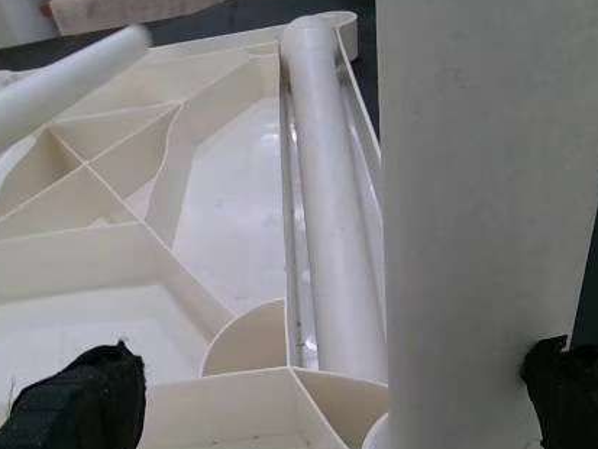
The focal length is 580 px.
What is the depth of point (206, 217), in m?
0.300
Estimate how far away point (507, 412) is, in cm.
10.5
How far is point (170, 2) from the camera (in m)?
0.953
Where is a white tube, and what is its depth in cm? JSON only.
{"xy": [333, 235], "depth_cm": 24.6}
